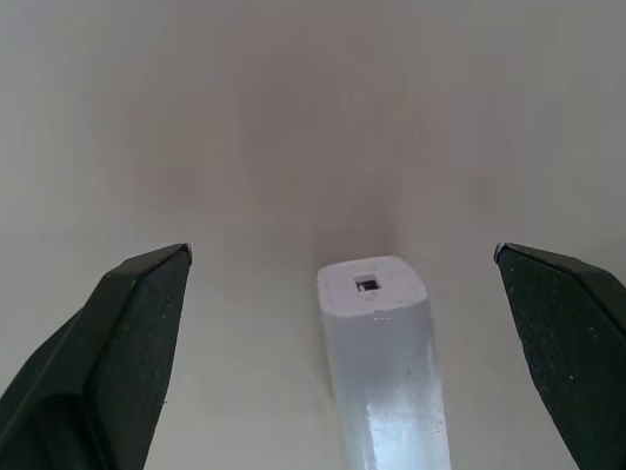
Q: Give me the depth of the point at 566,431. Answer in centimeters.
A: 8.0 cm
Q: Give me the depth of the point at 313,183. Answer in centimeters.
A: 12.4 cm
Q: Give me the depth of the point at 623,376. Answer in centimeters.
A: 6.6 cm
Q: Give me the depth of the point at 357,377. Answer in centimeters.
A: 11.0 cm
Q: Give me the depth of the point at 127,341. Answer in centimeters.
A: 6.8 cm
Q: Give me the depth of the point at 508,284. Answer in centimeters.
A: 10.0 cm
